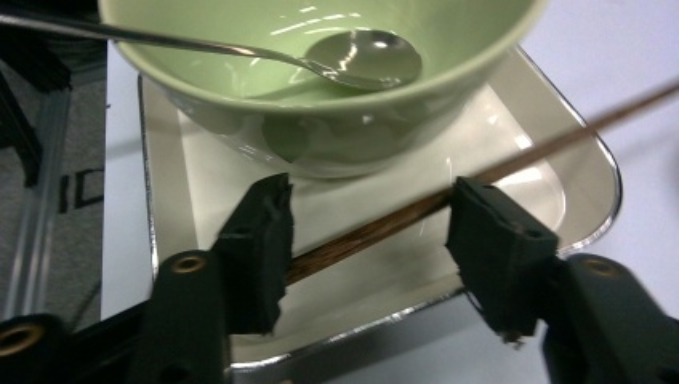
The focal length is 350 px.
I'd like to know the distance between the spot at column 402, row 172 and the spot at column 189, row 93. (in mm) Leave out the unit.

84

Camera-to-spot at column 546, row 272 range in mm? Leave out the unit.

68

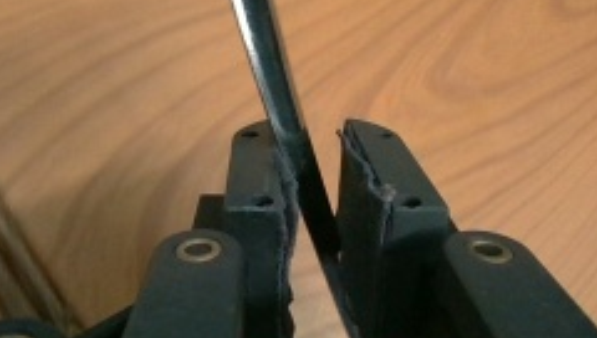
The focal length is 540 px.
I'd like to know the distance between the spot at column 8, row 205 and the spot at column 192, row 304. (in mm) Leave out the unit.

80

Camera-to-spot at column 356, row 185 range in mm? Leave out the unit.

89

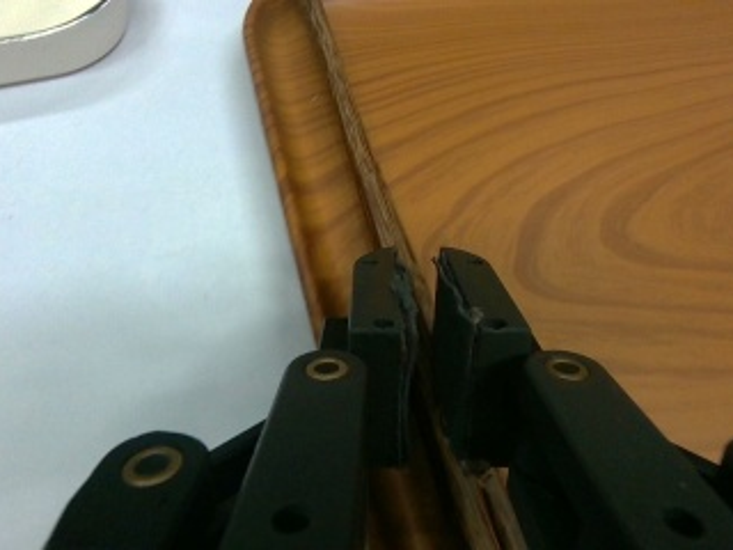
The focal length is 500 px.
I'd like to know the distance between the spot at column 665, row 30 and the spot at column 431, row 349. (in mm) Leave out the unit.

154

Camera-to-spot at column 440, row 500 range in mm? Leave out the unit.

87

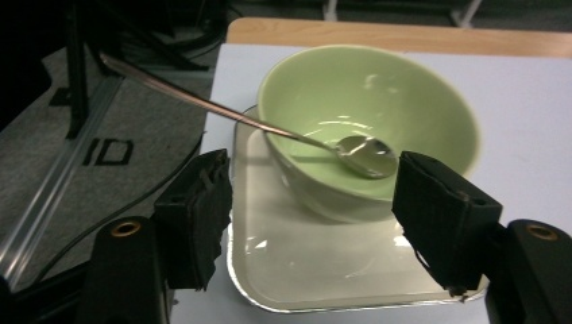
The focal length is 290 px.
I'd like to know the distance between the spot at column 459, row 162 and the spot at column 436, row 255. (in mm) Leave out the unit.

90

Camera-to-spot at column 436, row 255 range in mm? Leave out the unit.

80

